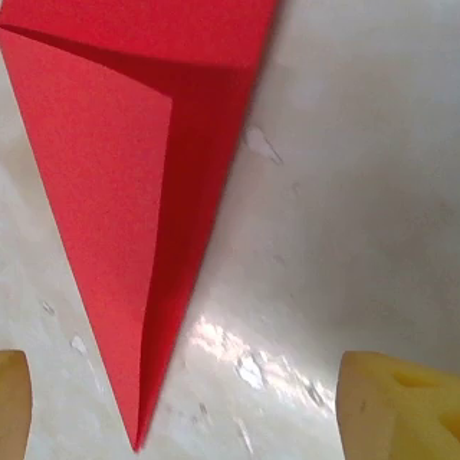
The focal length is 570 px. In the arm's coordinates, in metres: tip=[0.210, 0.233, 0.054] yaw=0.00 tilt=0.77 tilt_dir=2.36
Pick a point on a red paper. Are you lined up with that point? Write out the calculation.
Red paper: at (134, 20)
Spot straight below the gripper: (292, 330)
Offset right in the image ~ -0.042 m
Offset up in the image ~ 0.079 m
Image right, in the arm's axes = (cos(yaw), sin(yaw)) = (cos(0.00), sin(0.00)) = (1.000, 0.000)
Image up, in the arm's axes = (-sin(yaw), cos(yaw)) = (0.000, 1.000)
Move = offset right * image right + offset up * image up = -0.042 * (1.000, 0.000) + 0.079 * (0.000, 1.000) = (-0.042, 0.079) m
Goal = tip + move = (0.210, 0.233) + (-0.042, 0.079) = (0.168, 0.312) m
Distance to move = sqrt((-0.042)**2 + 0.079**2) = 0.089 m
Lined up (within 0.02 m)? 0.089 >= 0.02, so no
